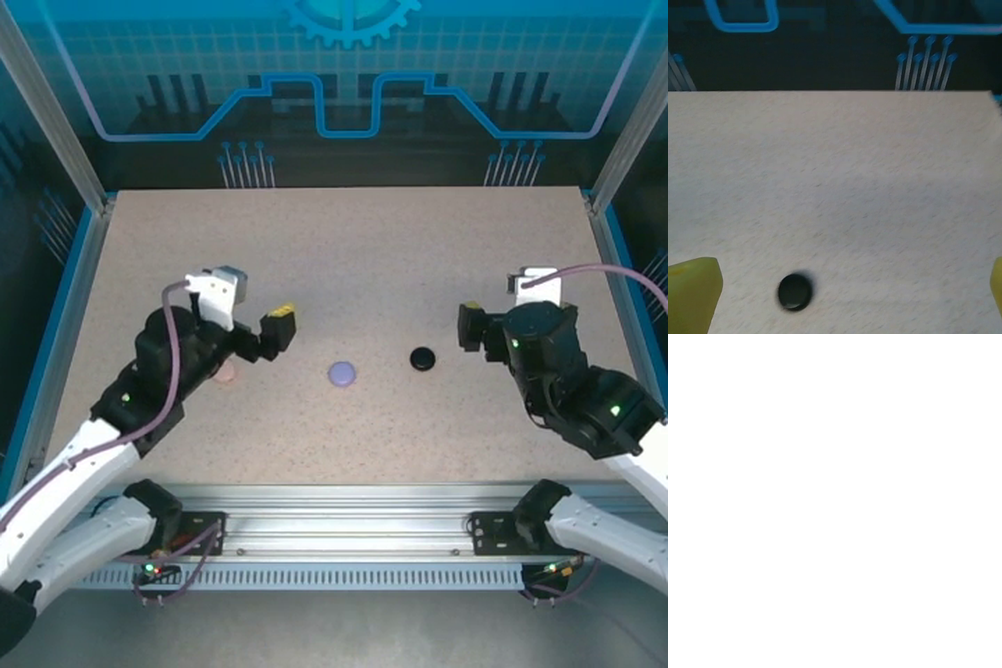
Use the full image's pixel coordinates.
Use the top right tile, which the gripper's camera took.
(1) How far is the black case at (795, 291) from me, looking through this camera? (Unit: m)
Solution: About 0.358 meters.
(2) Set the gripper width for the black case at (795, 291): how wide is it? (Unit: m)
Solution: About 0.047 meters.
